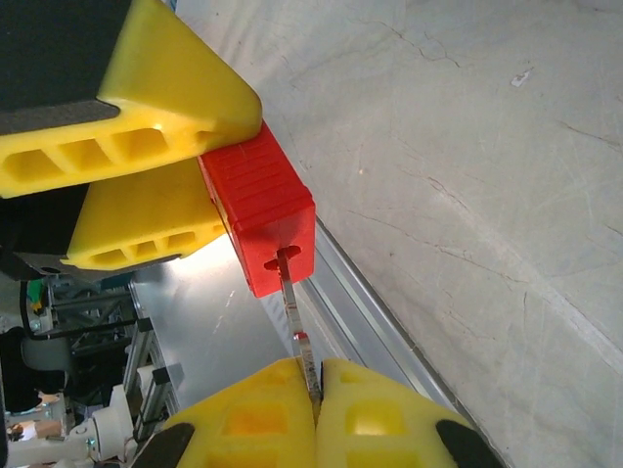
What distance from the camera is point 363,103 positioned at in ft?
0.923

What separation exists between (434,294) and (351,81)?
166 mm

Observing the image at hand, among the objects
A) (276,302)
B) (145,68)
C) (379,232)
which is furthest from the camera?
(276,302)

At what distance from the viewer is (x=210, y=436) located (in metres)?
0.060

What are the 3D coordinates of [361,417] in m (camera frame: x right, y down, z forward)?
(0.009, 0.034, 0.071)

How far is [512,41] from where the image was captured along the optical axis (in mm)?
197

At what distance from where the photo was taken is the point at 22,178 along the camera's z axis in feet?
0.279

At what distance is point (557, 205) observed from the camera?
0.613ft

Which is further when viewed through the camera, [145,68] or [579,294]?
[579,294]

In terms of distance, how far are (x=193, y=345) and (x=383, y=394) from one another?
0.574 metres

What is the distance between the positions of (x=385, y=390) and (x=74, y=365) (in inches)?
114.69

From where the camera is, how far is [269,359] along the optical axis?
16.28 inches

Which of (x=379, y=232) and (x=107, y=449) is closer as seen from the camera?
(x=379, y=232)

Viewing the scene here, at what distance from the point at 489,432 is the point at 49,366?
2.661 metres

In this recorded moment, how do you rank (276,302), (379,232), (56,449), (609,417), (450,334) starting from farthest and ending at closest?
(56,449)
(276,302)
(379,232)
(450,334)
(609,417)

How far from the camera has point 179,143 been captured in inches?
3.60

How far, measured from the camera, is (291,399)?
71mm

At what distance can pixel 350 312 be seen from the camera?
30.8 centimetres

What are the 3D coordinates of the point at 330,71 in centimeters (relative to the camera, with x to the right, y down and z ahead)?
(1.5, -12.9, 30.6)

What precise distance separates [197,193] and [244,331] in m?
0.345

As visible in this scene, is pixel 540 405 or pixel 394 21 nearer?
pixel 540 405

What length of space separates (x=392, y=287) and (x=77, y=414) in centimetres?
284.7

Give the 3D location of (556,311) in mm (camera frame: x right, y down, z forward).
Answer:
(122, 39, 191)
